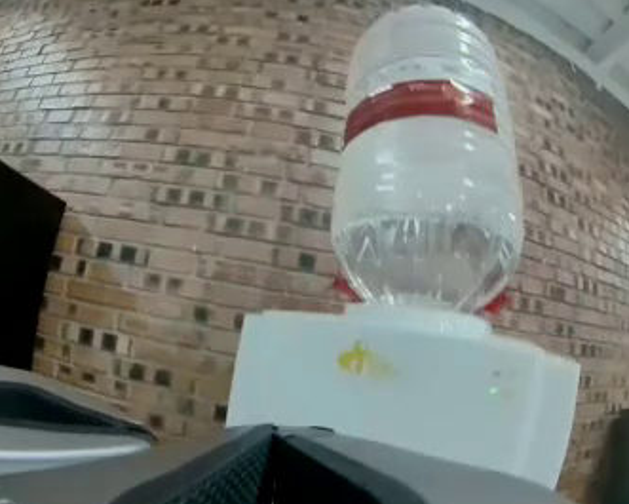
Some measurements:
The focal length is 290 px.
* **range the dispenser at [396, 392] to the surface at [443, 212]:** 0.165 meters
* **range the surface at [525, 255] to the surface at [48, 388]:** 1.098 meters
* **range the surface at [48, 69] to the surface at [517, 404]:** 1.460 meters
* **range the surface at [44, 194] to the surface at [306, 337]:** 0.743 meters
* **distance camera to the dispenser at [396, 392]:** 0.187 meters
